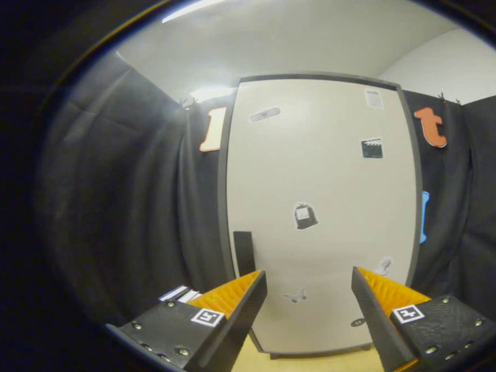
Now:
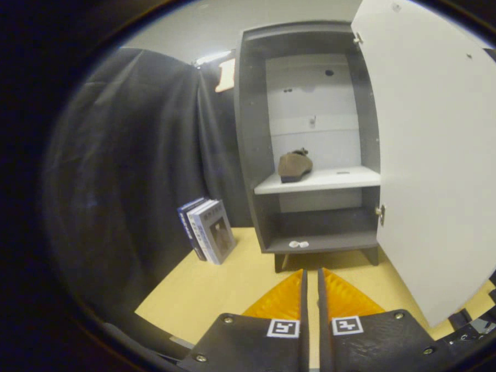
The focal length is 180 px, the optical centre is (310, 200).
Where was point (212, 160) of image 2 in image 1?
[193, 232]
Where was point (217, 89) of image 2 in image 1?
[201, 147]
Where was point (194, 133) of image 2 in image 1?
[175, 197]
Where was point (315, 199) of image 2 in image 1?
hidden
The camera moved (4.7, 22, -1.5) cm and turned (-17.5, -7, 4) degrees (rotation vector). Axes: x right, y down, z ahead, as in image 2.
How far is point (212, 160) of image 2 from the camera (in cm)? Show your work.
Match in image 1: (193, 232)
Lens distortion: too large to triangulate
Estimated depth ≈ 84.6 cm
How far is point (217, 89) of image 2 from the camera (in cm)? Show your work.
Match in image 1: (201, 147)
Lens distortion: too large to triangulate
Estimated depth ≈ 72.6 cm
